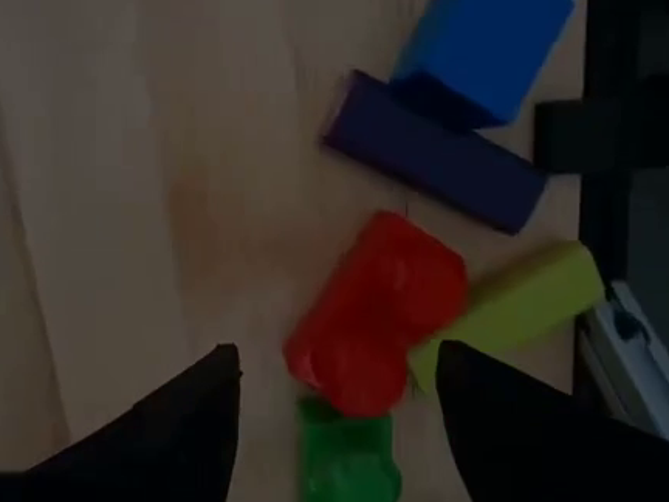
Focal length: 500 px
Q: How far is the blue block at (x=485, y=36) beyond where the jaws currently end, along the gripper axis? Tell me briefly.
A: About 0.056 m.
Q: 0.086 m forward along the gripper axis — would that still leave it short of the red block at (x=392, y=299)? (Y/N)
A: N
Q: Self-check: in my camera frame, up or down to aim at the blue block at (x=485, y=36)? Tell me briefly.
A: Move the hand up.
Q: How far do I need to slide sideways to line up with the red block at (x=392, y=299)? Tell me briefly.
A: That's 0.018 m to the right.
Q: gripper to the blue block at (x=485, y=36): go left or go right? Tell me briefly.
A: Going by the photo, right.
